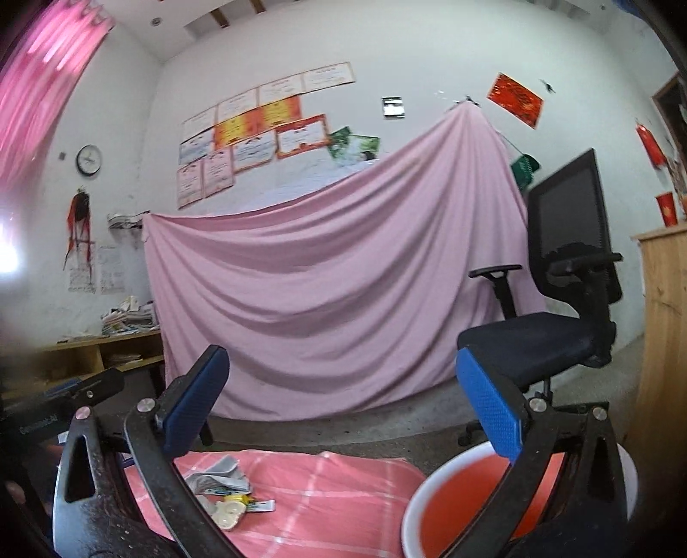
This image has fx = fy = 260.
Looking at this photo, what's the depth of pixel 468,93 (inches)? Answer: 42.0 inches
What is the distance between the camera and pixel 227,150 (inches)? Answer: 50.0 inches
Work out which of pixel 536,196 and pixel 388,137 is closer to the camera. Answer: pixel 536,196
If I drew a straight line from pixel 549,189 to pixel 388,137, how long would it be (inches)? Answer: 30.1 inches
What's the as-the-crow-flies distance from pixel 536,196 to pixel 468,93 (inches)? Answer: 29.2 inches
How far is pixel 326,492 from me, looking through this camera (inches)? Answer: 9.9 inches
Could you estimate how far pixel 111,262 is from the camera (inches)? Answer: 44.0 inches
